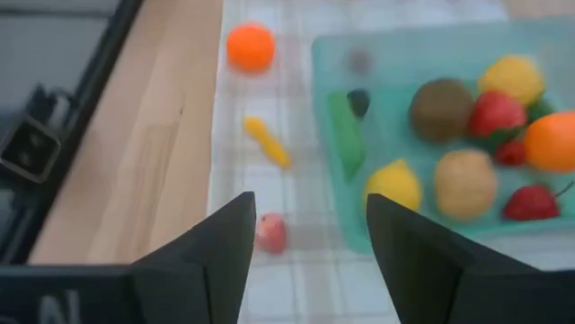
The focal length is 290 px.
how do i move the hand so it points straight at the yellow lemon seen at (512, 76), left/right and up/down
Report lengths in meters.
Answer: 0.201 meters right; 0.034 meters up
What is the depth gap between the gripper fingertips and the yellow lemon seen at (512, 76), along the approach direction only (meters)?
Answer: about 0.185 meters
